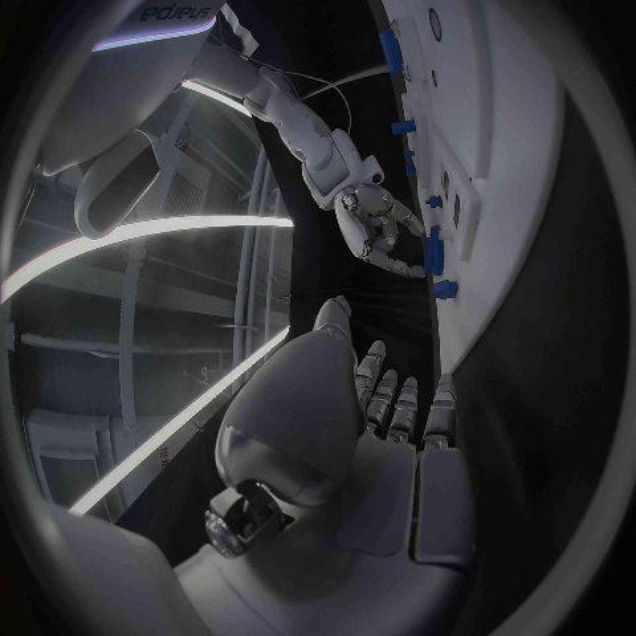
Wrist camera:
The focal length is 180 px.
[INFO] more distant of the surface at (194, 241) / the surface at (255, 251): the surface at (255, 251)
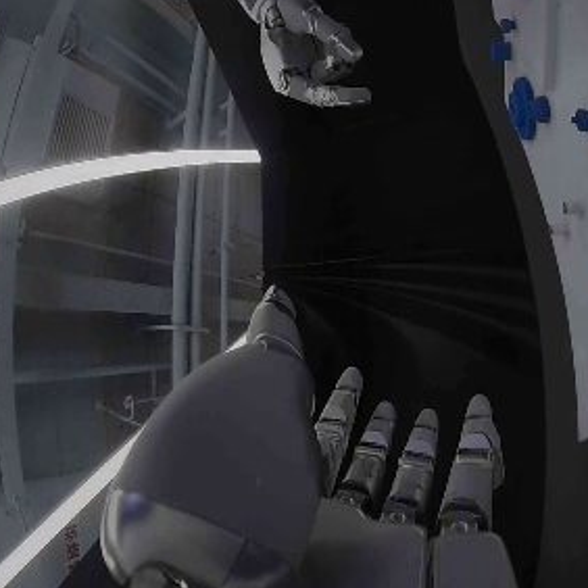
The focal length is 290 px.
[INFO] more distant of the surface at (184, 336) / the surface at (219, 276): the surface at (219, 276)
